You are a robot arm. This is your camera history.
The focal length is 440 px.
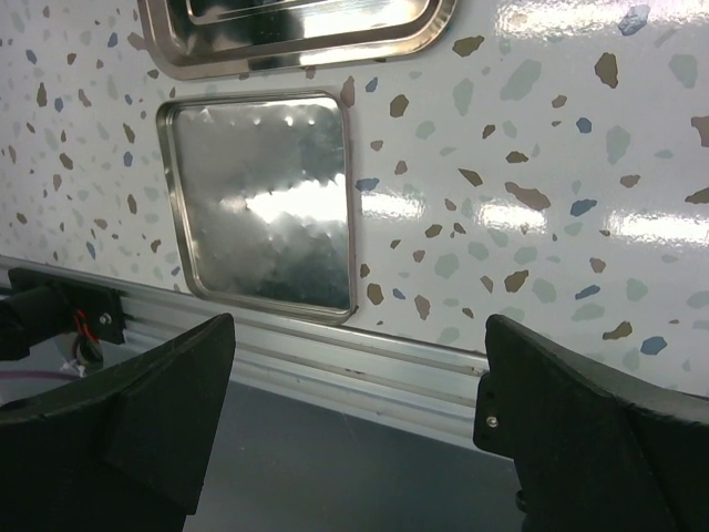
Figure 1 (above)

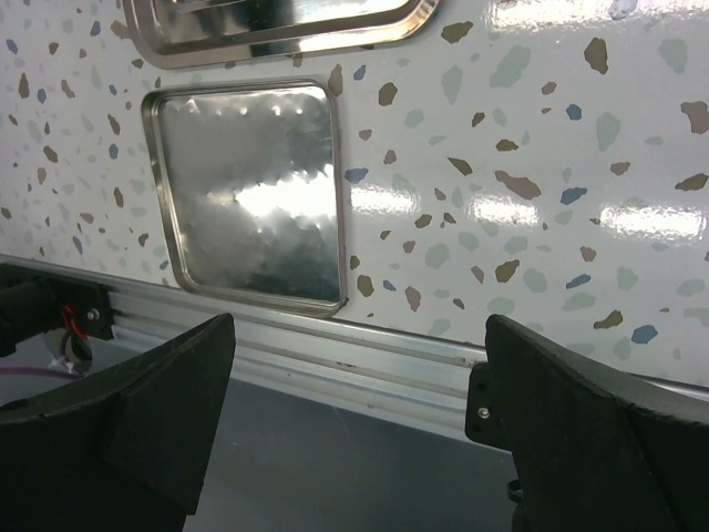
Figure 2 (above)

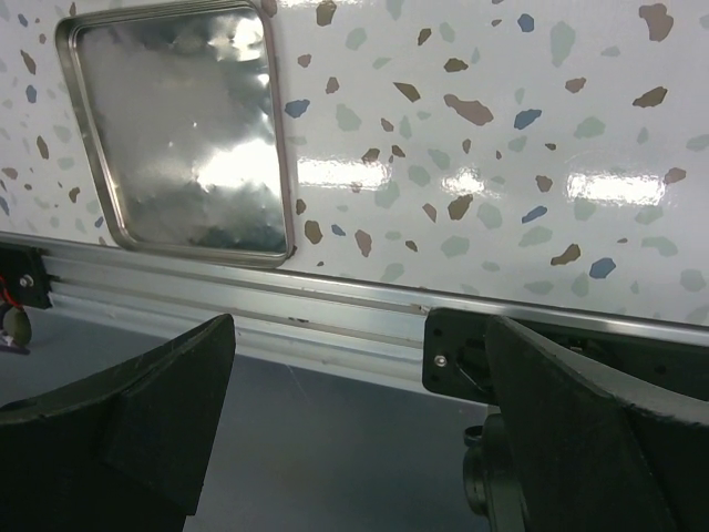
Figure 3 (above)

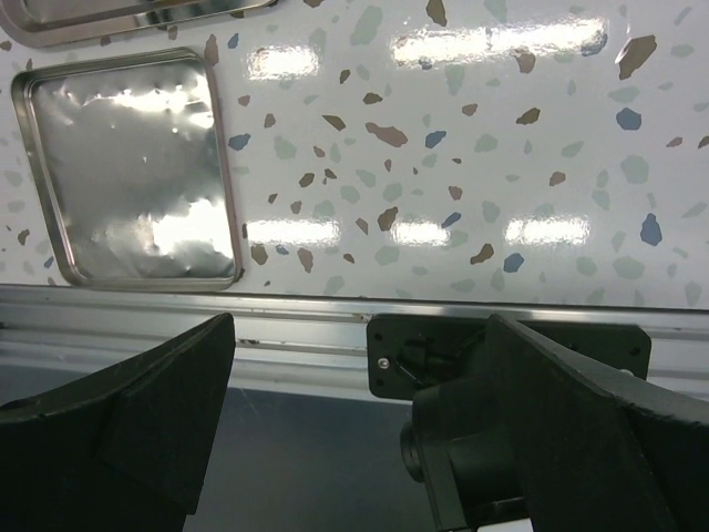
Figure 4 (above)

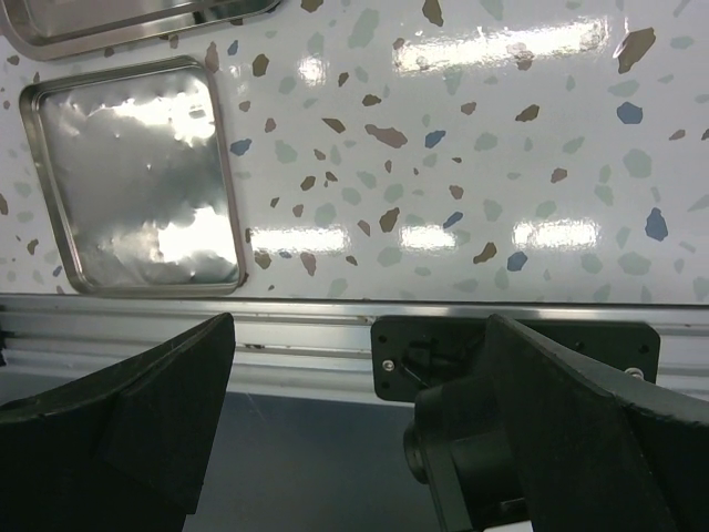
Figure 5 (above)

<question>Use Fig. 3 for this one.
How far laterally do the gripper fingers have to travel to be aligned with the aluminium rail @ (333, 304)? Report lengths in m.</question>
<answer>Left: 0.023m.</answer>
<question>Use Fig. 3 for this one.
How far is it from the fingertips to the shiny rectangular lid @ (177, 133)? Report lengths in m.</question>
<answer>Around 0.267m.</answer>
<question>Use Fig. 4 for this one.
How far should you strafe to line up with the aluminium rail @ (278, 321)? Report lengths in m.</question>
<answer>Left: 0.071m.</answer>
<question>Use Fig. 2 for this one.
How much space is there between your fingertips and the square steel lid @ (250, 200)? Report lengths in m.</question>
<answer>Around 0.254m.</answer>
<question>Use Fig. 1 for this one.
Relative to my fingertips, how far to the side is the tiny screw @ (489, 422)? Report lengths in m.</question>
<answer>Right: 0.100m.</answer>
